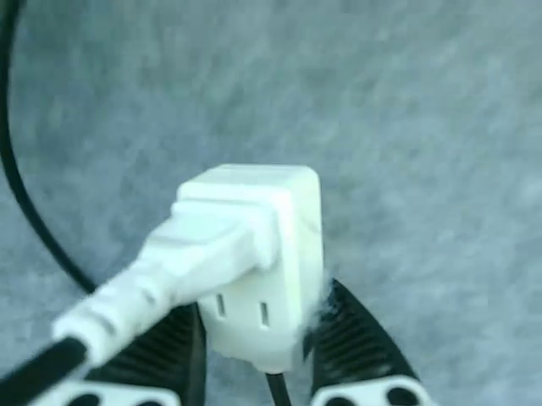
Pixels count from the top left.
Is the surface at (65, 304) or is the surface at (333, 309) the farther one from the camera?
the surface at (65, 304)
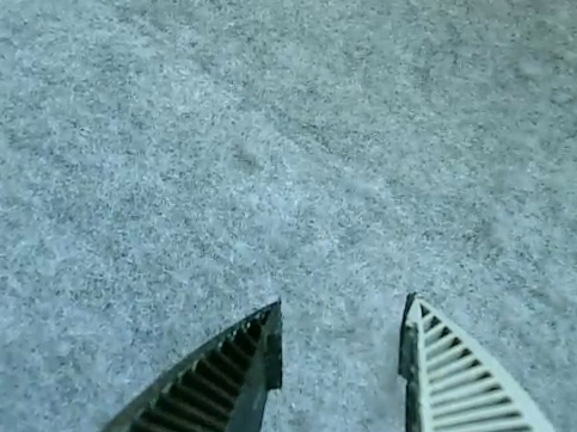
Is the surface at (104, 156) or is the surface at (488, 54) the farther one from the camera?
the surface at (488, 54)
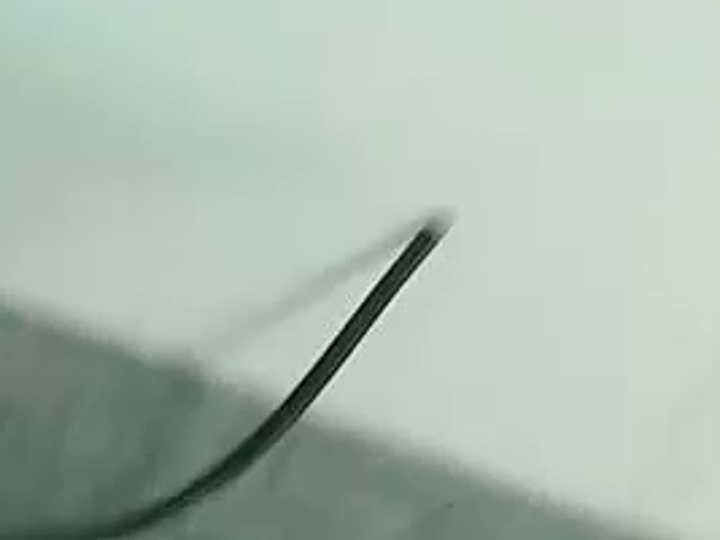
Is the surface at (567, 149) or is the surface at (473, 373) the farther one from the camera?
the surface at (473, 373)
